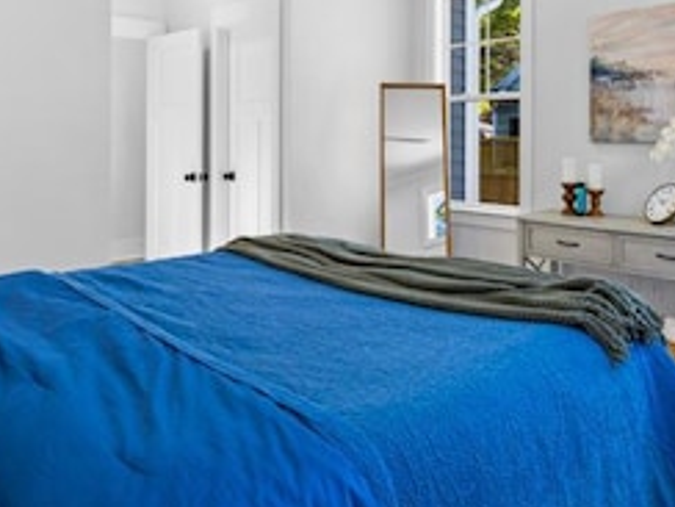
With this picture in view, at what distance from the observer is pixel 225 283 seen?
2.06m

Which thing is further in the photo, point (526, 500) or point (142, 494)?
point (526, 500)

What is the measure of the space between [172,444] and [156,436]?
38 millimetres

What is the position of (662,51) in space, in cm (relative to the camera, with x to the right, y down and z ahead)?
(168, -103, 324)

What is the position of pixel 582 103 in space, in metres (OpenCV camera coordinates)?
(1.40, -0.85, 3.69)

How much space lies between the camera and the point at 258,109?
4.54m

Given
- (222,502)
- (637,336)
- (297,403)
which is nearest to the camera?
(222,502)

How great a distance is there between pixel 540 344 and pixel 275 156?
3.20 metres

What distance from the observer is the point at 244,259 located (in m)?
2.42

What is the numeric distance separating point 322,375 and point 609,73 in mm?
2920

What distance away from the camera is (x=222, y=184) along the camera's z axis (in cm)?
498

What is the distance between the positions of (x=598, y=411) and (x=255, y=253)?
1.33 meters

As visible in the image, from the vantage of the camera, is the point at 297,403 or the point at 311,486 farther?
the point at 297,403

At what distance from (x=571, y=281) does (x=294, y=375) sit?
29.5 inches

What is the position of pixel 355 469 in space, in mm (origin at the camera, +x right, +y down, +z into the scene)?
(36, 286, 1015)

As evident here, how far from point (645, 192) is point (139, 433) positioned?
311 centimetres

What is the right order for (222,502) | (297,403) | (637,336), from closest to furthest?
1. (222,502)
2. (297,403)
3. (637,336)

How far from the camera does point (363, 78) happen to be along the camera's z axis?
4540 mm

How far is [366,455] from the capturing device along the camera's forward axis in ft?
3.42

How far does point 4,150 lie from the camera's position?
3281mm

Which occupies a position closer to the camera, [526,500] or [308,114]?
[526,500]

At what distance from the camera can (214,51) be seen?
4858 millimetres

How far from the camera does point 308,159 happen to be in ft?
14.3
